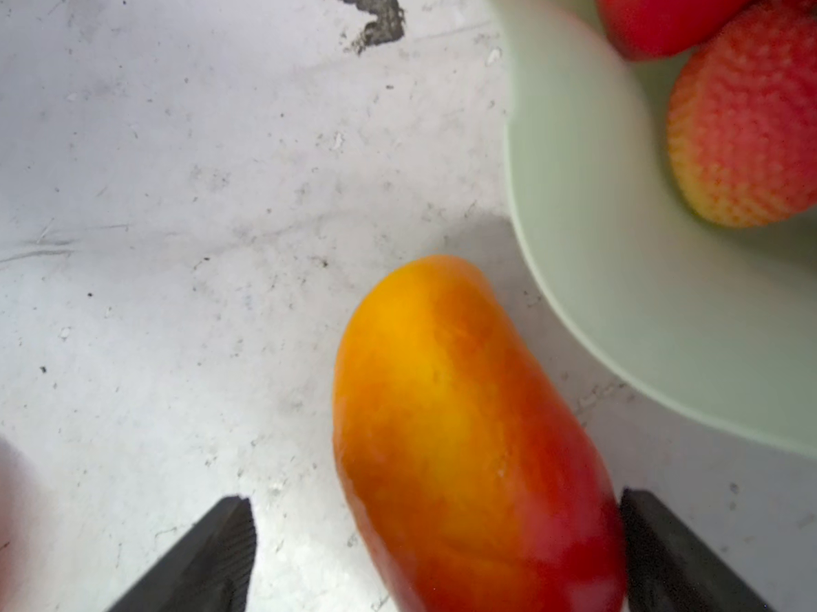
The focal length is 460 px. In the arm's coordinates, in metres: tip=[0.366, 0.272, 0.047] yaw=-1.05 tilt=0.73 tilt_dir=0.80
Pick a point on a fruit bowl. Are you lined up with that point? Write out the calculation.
Fruit bowl: pixel (743, 324)
Where the gripper would land if lowered vertically: (425, 517)
Gap right in the image ≈ 0.056 m
Gap up in the image ≈ 0.033 m
Image right, in the arm's axes = (cos(yaw), sin(yaw)) = (cos(-1.05), sin(-1.05)) = (0.498, -0.867)
Image up, in the arm's axes = (-sin(yaw), cos(yaw)) = (0.867, 0.498)
Move = gap right · image right + gap up · image up = 0.056 · (0.498, -0.867) + 0.033 · (0.867, 0.498) = (0.056, -0.032) m
New position = tip + move = (0.366, 0.272) + (0.056, -0.032) = (0.422, 0.240) m
Distance to move = √(0.056² + (-0.032)²) = 0.064 m
Lined up (within 0.02 m)? 0.064 ≥ 0.02, so no
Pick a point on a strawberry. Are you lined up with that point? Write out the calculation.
Strawberry: pixel (779, 109)
Where the gripper would land if lowered vertically: (425, 517)
Gap right in the image ≈ 0.068 m
Gap up in the image ≈ 0.068 m
Image right, in the arm's axes = (cos(yaw), sin(yaw)) = (cos(-1.05), sin(-1.05)) = (0.498, -0.867)
Image up, in the arm's axes = (-sin(yaw), cos(yaw)) = (0.867, 0.498)
Move = gap right · image right + gap up · image up = 0.068 · (0.498, -0.867) + 0.068 · (0.867, 0.498) = (0.093, -0.025) m
New position = tip + move = (0.366, 0.272) + (0.093, -0.025) = (0.459, 0.247) m
Distance to move = √(0.093² + (-0.025)²) = 0.096 m
Lined up (within 0.02 m)? 0.096 ≥ 0.02, so no
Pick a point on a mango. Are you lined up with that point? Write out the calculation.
Mango: pixel (471, 470)
Where the gripper would land if lowered vertically: (425, 517)
Gap right in the image ≈ 0.012 m
Gap up in the image ≈ 0.011 m
Image right, in the arm's axes = (cos(yaw), sin(yaw)) = (cos(-1.05), sin(-1.05)) = (0.498, -0.867)
Image up, in the arm's axes = (-sin(yaw), cos(yaw)) = (0.867, 0.498)
Move = gap right · image right + gap up · image up = 0.012 · (0.498, -0.867) + 0.011 · (0.867, 0.498) = (0.016, -0.005) m
New position = tip + move = (0.366, 0.272) + (0.016, -0.005) = (0.382, 0.267) m
Distance to move = √(0.016² + (-0.005)²) = 0.017 m
Lined up (within 0.02 m)? 0.017 < 0.02, so yes
